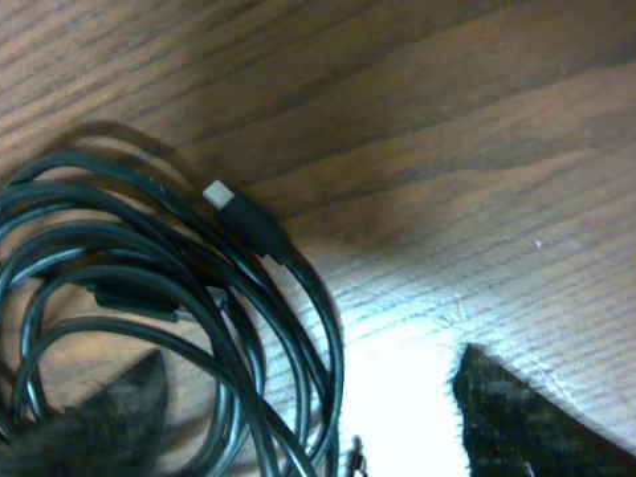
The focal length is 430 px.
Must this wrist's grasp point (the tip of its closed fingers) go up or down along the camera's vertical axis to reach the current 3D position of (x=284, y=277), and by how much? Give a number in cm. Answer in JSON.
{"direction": "up", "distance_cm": 2.2}

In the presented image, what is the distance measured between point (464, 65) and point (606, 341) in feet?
0.314

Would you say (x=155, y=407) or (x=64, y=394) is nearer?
(x=155, y=407)

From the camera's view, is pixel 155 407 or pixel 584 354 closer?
pixel 155 407

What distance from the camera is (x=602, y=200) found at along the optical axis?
0.130 meters

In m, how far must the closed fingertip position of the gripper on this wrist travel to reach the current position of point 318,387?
0.050

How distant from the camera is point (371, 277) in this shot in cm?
14.0

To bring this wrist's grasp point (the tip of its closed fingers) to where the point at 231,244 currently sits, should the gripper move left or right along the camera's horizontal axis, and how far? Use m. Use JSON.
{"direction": "left", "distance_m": 0.025}

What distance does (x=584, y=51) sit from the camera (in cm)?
12.5

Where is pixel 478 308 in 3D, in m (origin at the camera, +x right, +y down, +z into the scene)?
(0.051, 0.022, 0.138)

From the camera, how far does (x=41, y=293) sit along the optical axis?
14.2 centimetres

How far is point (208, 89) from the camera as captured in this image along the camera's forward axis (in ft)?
0.447

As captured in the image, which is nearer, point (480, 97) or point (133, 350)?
point (480, 97)

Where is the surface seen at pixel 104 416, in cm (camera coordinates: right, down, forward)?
(-3.4, 2.8, 6.7)

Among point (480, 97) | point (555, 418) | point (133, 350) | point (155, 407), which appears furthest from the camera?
point (133, 350)

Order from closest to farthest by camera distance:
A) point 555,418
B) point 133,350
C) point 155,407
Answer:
point 555,418 → point 155,407 → point 133,350

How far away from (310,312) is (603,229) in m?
0.093

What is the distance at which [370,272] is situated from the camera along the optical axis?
0.140m

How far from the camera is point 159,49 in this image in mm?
136

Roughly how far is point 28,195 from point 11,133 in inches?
1.18

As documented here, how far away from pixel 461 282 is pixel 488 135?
4.6 cm

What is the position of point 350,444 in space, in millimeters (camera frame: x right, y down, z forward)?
(11, 71, 148)

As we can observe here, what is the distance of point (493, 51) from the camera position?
12.7 centimetres

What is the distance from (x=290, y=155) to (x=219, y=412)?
8.5cm

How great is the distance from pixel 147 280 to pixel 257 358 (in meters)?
0.044

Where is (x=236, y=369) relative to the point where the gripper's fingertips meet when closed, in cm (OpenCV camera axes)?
(-2.0, 0.2, 2.6)

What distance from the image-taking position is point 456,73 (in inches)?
5.08
